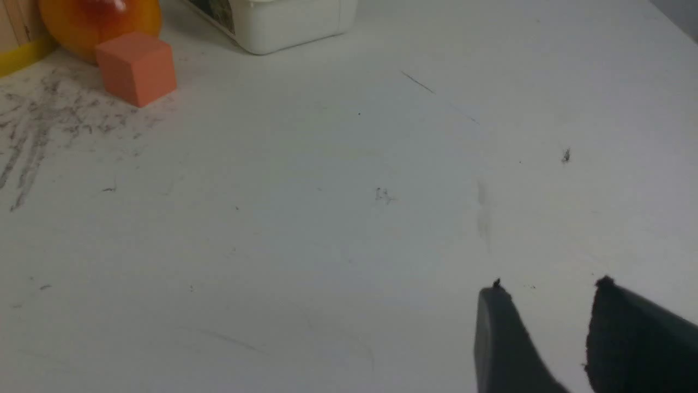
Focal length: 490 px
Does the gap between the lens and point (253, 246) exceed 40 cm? no
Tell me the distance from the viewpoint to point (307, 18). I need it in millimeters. 390 mm
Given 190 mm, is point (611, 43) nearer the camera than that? no
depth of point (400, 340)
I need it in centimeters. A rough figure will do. 23 cm
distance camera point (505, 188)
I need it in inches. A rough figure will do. 12 in
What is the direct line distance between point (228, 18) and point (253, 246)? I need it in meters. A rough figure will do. 0.21 m
